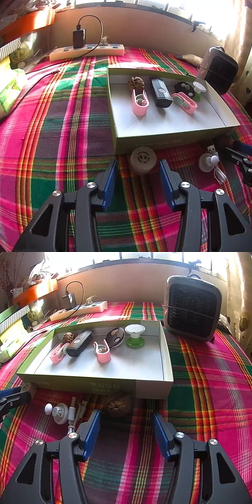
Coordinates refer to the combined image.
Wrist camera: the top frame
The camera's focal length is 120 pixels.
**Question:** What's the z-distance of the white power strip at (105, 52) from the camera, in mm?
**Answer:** Approximately 323mm.

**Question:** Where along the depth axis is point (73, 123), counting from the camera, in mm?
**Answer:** That's 157mm.

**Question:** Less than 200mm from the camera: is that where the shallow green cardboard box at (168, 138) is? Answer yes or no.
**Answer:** Yes

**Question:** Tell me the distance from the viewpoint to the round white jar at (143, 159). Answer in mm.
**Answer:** That's 116mm.

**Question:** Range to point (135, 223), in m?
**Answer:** Roughly 0.090m.

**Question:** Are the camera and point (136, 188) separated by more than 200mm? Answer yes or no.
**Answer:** No

